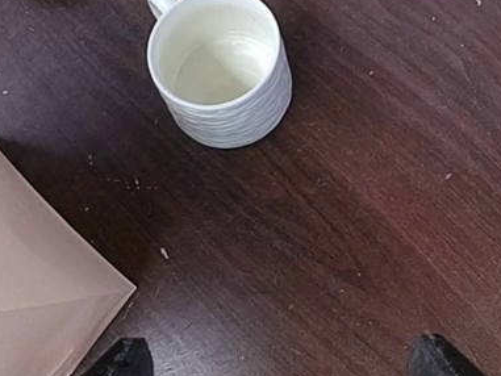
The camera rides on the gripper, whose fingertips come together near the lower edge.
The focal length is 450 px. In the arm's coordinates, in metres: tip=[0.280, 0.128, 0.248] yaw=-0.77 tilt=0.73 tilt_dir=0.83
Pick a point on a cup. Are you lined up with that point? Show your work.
Cup: at (220, 72)
Spot straight below the gripper: (286, 298)
Offset right in the picture ≈ -0.050 m
Offset up in the picture ≈ 0.177 m
Picture right, in the arm's axes = (cos(yaw), sin(yaw)) = (cos(-0.77), sin(-0.77)) = (0.718, -0.696)
Picture up, in the arm's axes = (-sin(yaw), cos(yaw)) = (0.696, 0.718)
Move = offset right × picture right + offset up × picture up = -0.050 × (0.718, -0.696) + 0.177 × (0.696, 0.718) = (0.087, 0.162) m
New position = tip + move = (0.280, 0.128) + (0.087, 0.162) = (0.367, 0.290) m
Length of the move = √(0.087² + 0.162²) = 0.184 m
Lined up (within 0.02 m)? 0.184 ≥ 0.02, so no
